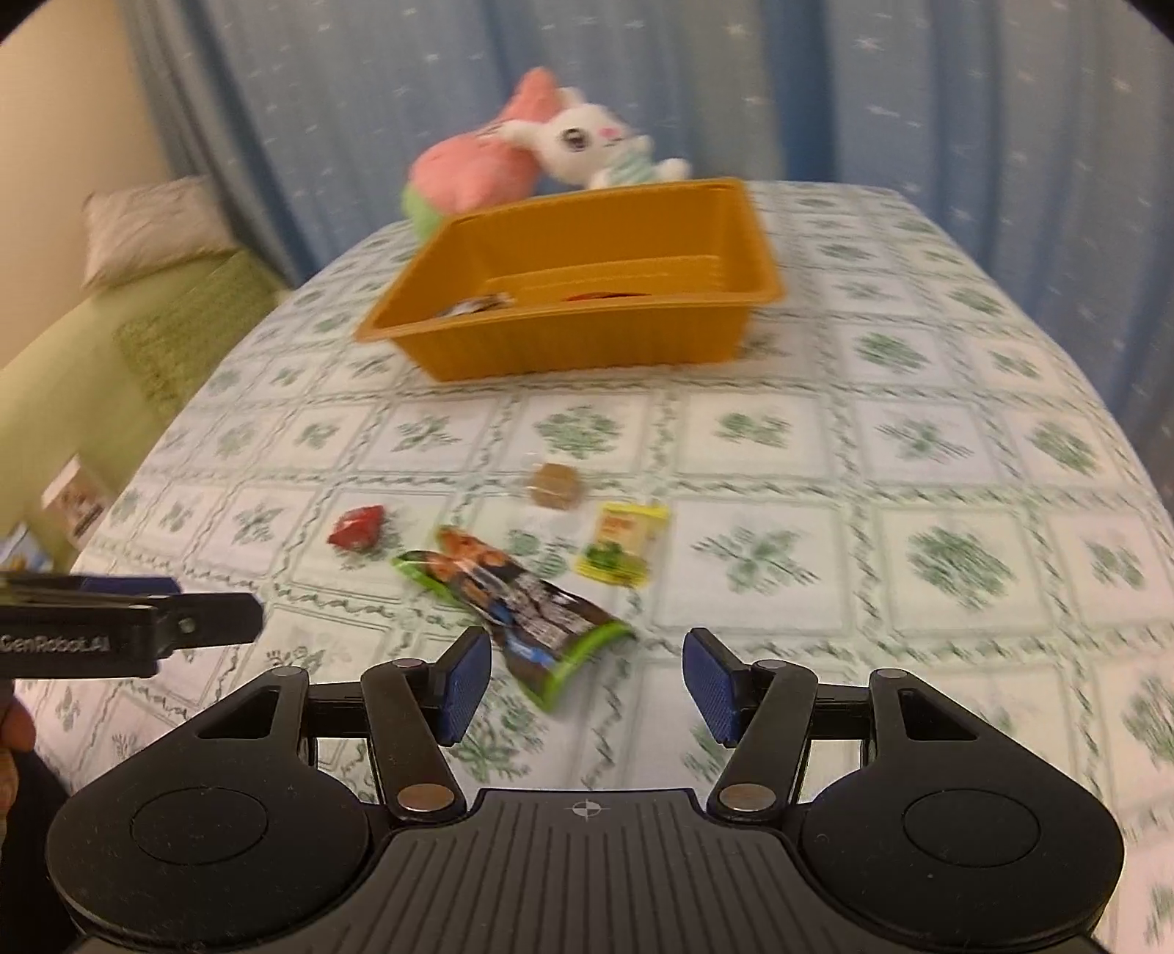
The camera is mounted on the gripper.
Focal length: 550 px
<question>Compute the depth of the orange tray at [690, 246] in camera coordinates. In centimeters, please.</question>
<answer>The range from the camera to the orange tray at [690, 246] is 43.2 centimeters.</answer>
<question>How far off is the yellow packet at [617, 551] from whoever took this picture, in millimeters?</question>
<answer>The distance between the lens and the yellow packet at [617, 551] is 238 millimeters.</answer>
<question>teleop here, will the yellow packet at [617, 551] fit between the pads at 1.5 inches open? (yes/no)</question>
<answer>Yes.</answer>
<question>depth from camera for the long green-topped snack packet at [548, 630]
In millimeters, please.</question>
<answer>The estimated depth of the long green-topped snack packet at [548, 630] from the camera is 206 millimeters.</answer>
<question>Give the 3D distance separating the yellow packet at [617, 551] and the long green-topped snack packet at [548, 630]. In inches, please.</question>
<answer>The distance of the yellow packet at [617, 551] from the long green-topped snack packet at [548, 630] is about 2.0 inches.</answer>
